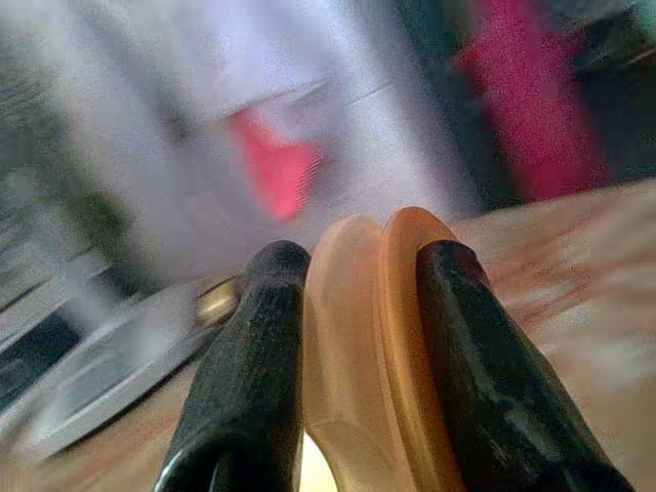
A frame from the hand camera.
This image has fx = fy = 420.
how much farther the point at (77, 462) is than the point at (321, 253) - 33.4 centimeters.
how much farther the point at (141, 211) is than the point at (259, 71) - 34.8 centimeters.
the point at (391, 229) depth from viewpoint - 9.5 centimeters.
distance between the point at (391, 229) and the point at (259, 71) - 45.5 centimeters.
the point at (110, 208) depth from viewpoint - 75.0 centimeters.
